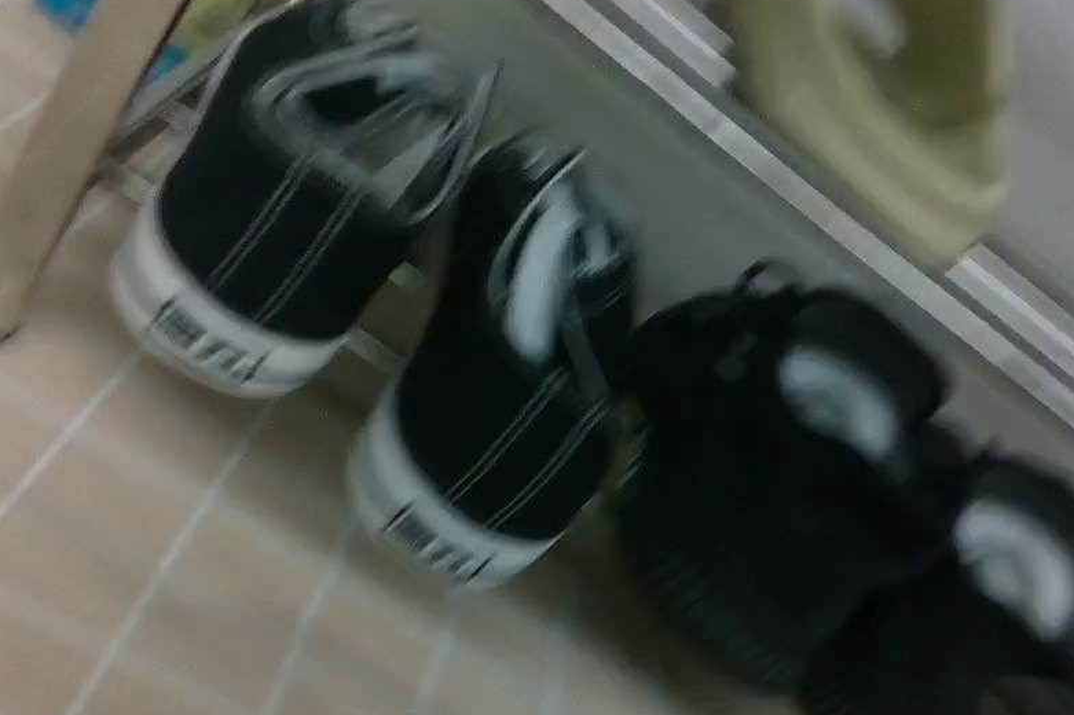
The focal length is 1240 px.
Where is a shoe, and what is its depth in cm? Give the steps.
Location: (311, 182)
Edges: (190, 140), (405, 258)
Apparent span = √((405 − 190)² + (258 − 140)²) = 245 px
Physical span ≈ 6.9 cm
Depth = focal length × physical span ÷ apparent span = 1240 × 6.9 ÷ 245 = 34.9 cm
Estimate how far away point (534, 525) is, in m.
0.365
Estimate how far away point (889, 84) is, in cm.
43.4
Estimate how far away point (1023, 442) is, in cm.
47.8
